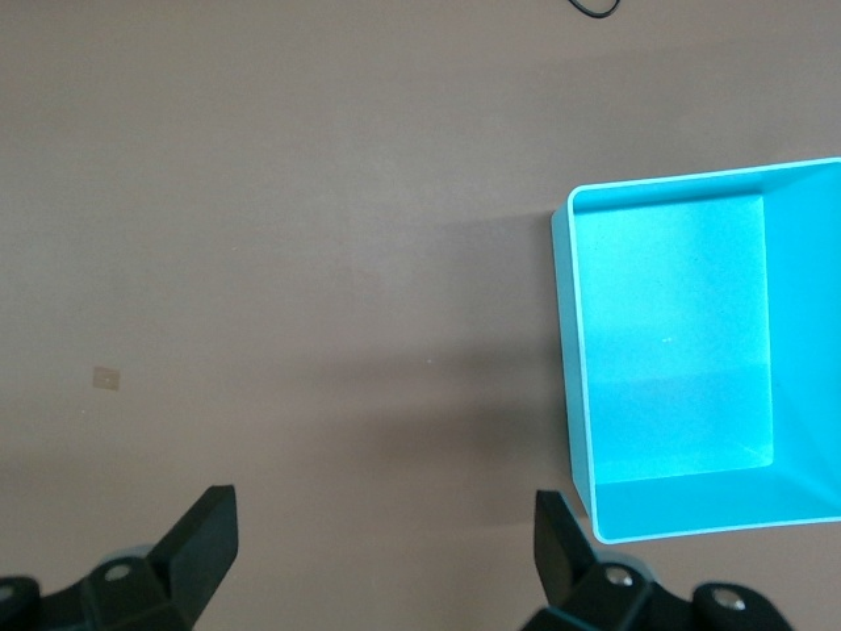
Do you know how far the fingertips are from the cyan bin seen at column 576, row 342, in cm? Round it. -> The cyan bin seen at column 576, row 342 is located 33 cm from the end effector's fingertips.
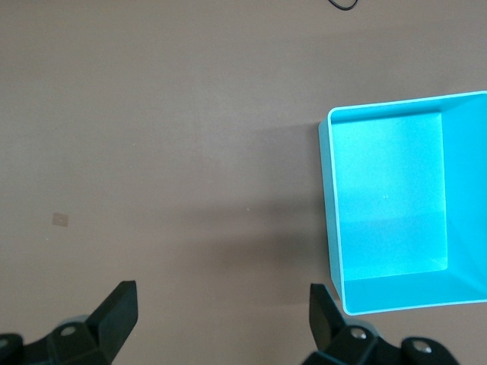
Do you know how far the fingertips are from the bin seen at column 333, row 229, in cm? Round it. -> The bin seen at column 333, row 229 is located 35 cm from the end effector's fingertips.
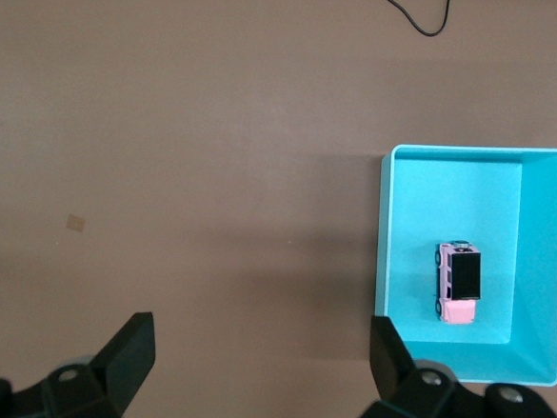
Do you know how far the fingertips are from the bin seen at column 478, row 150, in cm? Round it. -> The bin seen at column 478, row 150 is located 42 cm from the end effector's fingertips.
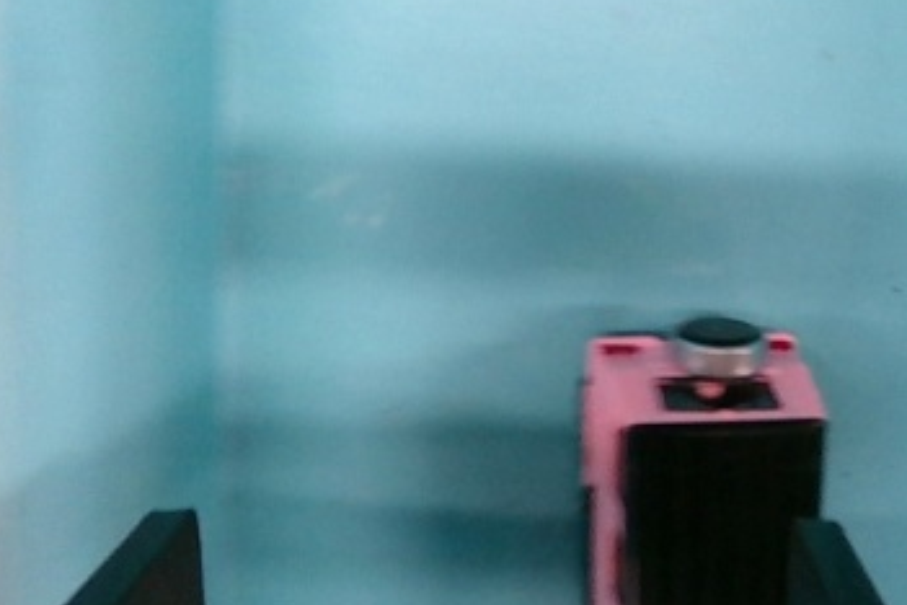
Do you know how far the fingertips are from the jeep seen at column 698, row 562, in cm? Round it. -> The jeep seen at column 698, row 562 is located 6 cm from the end effector's fingertips.
